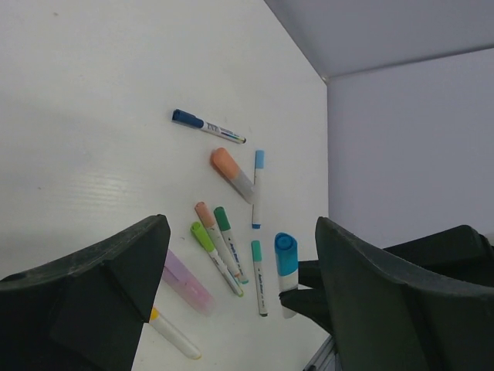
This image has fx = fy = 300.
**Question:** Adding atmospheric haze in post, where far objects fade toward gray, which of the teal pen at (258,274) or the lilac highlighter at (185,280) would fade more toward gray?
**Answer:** the teal pen

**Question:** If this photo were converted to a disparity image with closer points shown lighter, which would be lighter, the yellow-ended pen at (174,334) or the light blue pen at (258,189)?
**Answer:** the yellow-ended pen

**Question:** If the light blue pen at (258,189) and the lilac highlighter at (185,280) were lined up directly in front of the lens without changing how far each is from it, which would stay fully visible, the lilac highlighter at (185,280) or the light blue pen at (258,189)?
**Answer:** the lilac highlighter

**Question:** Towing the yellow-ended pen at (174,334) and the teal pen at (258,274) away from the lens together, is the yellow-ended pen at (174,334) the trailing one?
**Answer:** yes

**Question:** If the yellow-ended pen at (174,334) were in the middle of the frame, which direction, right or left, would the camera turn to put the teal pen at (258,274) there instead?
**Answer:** right

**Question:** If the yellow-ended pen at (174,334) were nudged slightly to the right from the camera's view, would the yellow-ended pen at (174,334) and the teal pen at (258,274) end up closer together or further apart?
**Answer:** closer together

